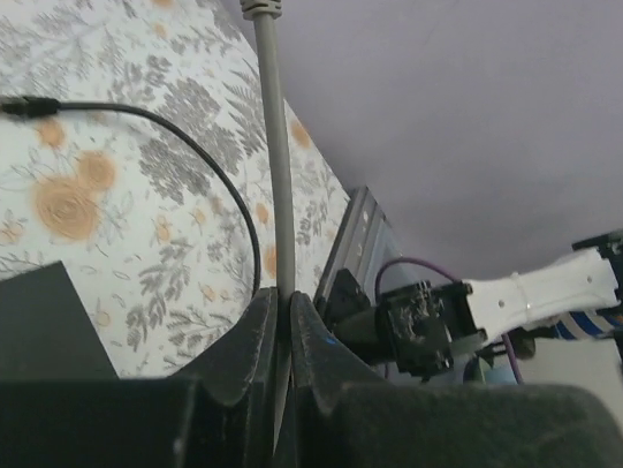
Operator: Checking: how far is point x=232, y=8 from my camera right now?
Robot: around 22.5 inches
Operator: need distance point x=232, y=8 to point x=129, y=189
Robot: around 13.5 inches
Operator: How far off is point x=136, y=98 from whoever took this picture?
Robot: around 14.9 inches
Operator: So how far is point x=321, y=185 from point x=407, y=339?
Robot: around 10.2 inches
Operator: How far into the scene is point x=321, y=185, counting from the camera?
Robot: around 24.0 inches
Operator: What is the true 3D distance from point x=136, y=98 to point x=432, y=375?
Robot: around 14.3 inches
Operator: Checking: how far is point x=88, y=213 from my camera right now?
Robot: around 11.9 inches
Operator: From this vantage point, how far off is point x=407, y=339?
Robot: around 16.6 inches
